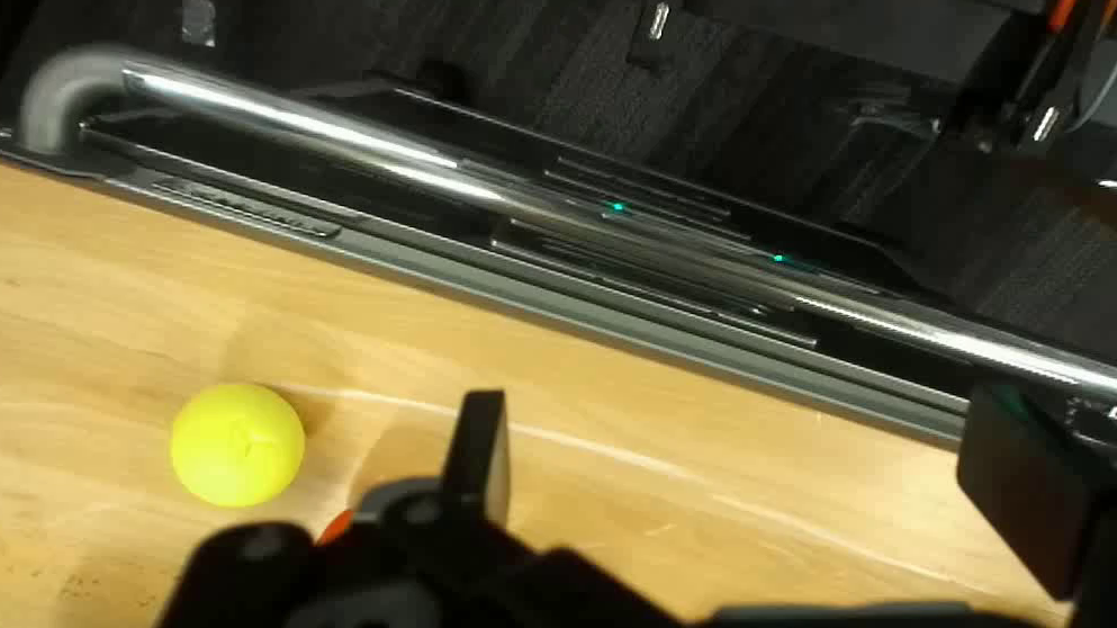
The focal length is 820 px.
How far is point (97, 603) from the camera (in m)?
0.48
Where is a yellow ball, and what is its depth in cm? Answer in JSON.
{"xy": [236, 437], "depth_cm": 37.9}
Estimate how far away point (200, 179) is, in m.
0.43
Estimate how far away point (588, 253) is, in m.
0.45
